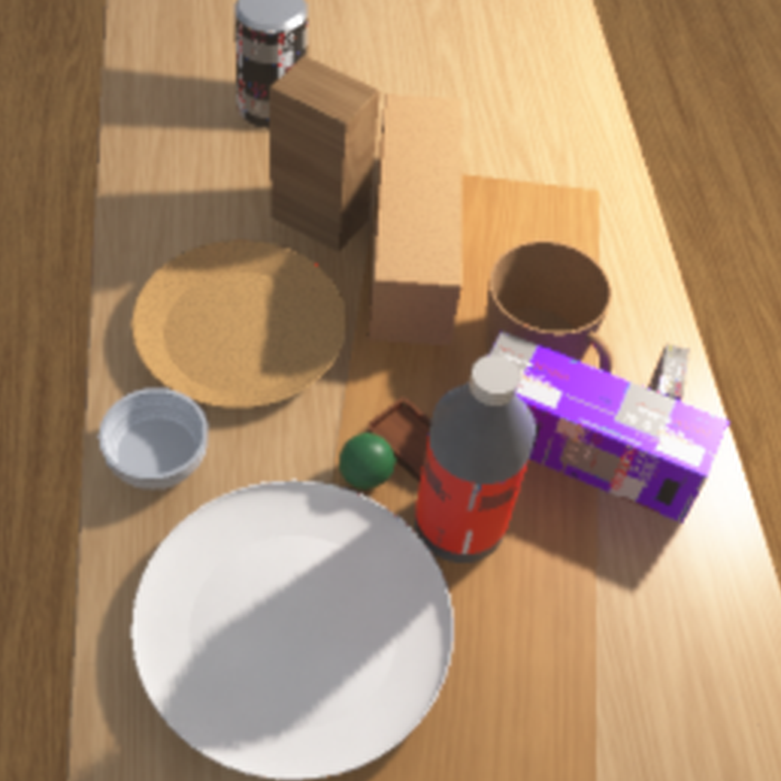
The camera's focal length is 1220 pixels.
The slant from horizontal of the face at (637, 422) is 0°.
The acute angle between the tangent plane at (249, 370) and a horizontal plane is 0°.
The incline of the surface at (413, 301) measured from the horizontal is 90°.
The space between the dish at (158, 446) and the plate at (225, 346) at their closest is 1 cm.
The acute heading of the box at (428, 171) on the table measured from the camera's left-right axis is 88°.
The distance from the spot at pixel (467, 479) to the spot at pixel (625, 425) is 16 cm.
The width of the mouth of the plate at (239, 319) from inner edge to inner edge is 17 cm.
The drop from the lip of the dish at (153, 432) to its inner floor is 3 cm.
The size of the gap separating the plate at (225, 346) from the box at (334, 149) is 3 cm.
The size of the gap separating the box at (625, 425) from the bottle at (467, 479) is 4 cm.
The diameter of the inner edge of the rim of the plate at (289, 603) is 22 cm.
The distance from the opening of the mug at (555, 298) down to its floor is 7 cm.
